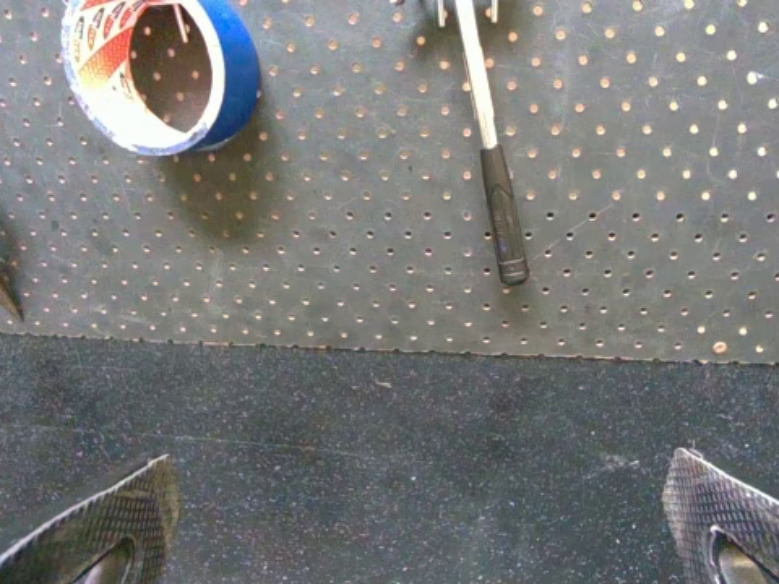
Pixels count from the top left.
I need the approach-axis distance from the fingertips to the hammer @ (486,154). 0.240m
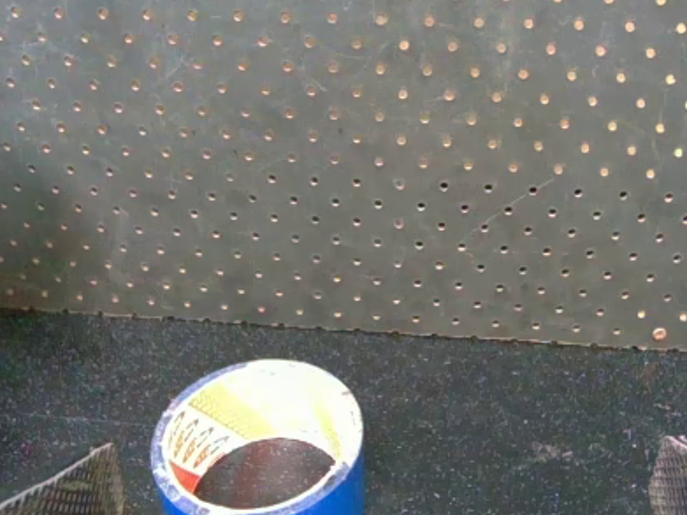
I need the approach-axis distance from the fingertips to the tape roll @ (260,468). 0.133m
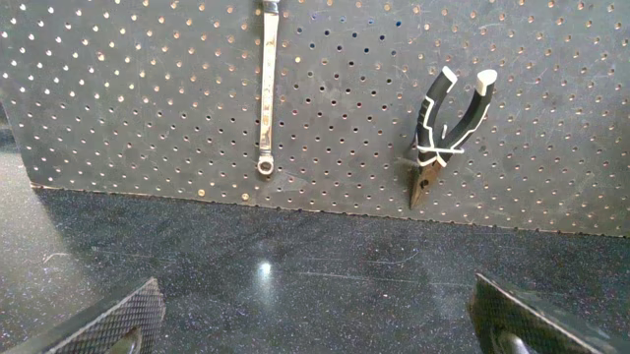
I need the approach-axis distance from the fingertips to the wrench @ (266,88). 0.249m
